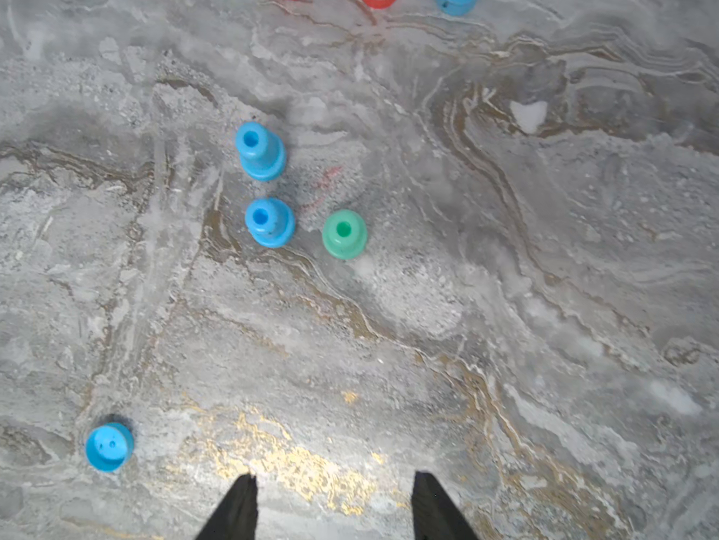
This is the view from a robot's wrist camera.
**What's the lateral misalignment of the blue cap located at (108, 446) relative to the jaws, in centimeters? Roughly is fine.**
14 to the left

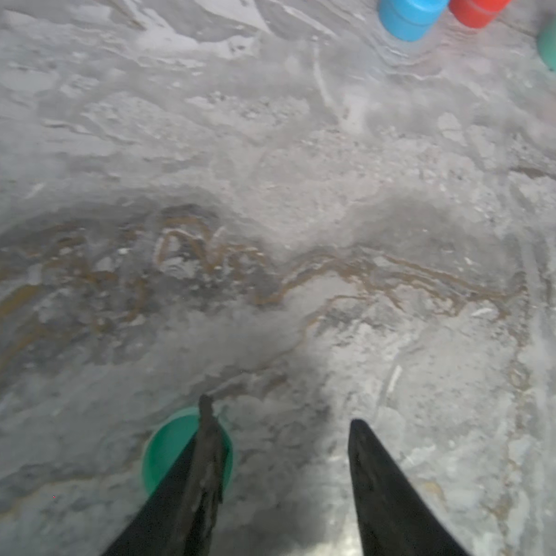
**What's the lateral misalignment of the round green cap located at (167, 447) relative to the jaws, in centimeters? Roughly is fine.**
4 to the left

